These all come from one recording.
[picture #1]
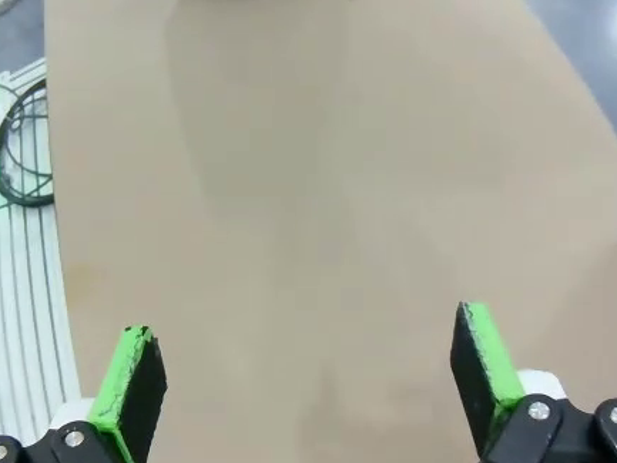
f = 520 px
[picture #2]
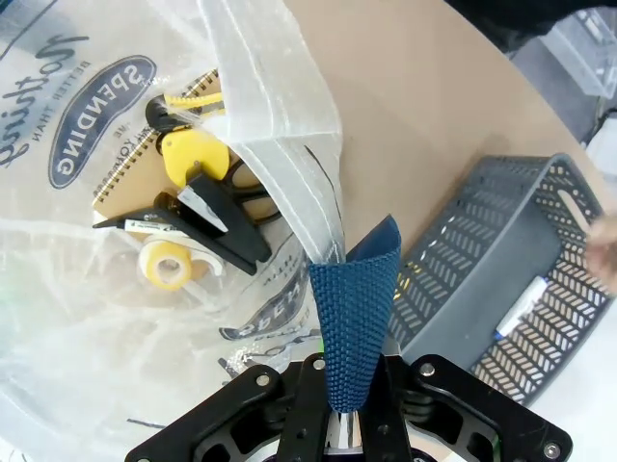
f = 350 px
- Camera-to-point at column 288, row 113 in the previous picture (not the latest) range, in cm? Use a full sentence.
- The point at column 288, row 113 in the previous picture (not the latest) is at a depth of 53.4 cm.
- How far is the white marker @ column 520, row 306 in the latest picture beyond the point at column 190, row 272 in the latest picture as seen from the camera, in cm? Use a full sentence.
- Relative to the camera, the white marker @ column 520, row 306 in the latest picture is deeper than the point at column 190, row 272 in the latest picture by 11.6 cm.
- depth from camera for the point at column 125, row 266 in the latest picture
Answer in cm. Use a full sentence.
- The z-distance from the camera to the point at column 125, row 266 in the latest picture is 30.8 cm.
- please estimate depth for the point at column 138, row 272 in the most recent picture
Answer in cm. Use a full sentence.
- From where the picture was taken, the point at column 138, row 272 in the most recent picture is about 31.4 cm away.
